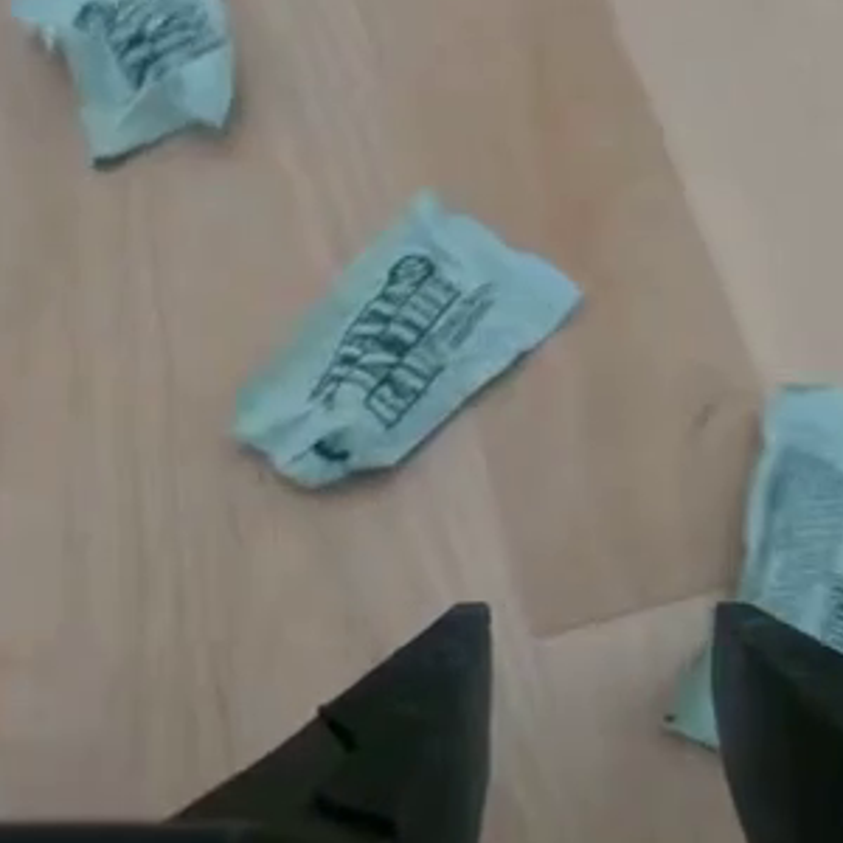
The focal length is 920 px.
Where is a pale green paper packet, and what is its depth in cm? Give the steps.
Pixel: (445, 304)
Opposite edges: (279, 470), (503, 246)
Apparent size = sqrt((503 - 279)^2 + (470 - 246)^2) = 317 px
Physical size ≈ 5.5 cm
Distance from the camera = focal length * physical size / apparent size = 920 * 5.5 / 317 = 16.0 cm
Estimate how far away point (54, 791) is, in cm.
13.5
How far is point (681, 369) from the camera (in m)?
0.161
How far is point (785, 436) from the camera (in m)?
0.153
